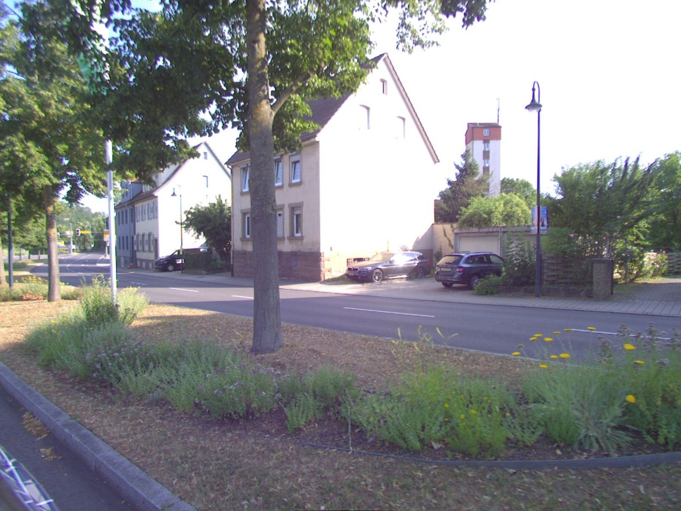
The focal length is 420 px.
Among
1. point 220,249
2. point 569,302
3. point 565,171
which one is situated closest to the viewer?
point 569,302

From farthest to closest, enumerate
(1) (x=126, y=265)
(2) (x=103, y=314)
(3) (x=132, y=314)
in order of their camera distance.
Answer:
(1) (x=126, y=265)
(3) (x=132, y=314)
(2) (x=103, y=314)

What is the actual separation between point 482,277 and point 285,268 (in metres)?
10.9

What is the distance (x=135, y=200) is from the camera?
151 feet

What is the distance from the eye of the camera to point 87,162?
14.7 metres

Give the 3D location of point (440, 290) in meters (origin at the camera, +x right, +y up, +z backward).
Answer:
(4.03, -1.38, -16.99)

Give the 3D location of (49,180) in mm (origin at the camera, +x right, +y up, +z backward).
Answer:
(-7940, 1983, -11698)

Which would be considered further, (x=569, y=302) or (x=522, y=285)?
(x=522, y=285)

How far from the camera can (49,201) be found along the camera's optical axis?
1292 centimetres

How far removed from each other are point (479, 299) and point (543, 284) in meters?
2.16

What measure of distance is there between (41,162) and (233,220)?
16729 millimetres

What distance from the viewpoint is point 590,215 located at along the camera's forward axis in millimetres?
17483

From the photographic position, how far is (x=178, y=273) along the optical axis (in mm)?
37531

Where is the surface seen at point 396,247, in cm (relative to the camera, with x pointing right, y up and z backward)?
(337, 44, -2522)

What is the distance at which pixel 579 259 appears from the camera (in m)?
15.7

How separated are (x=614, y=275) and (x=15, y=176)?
738 inches

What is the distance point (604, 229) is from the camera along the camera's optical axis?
1455 centimetres

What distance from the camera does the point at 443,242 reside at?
2692 centimetres

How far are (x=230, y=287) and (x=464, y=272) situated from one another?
495 inches

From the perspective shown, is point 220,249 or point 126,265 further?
point 126,265

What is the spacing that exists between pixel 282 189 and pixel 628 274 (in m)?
16.7

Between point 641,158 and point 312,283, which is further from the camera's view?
point 312,283

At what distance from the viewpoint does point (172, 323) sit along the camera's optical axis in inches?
355
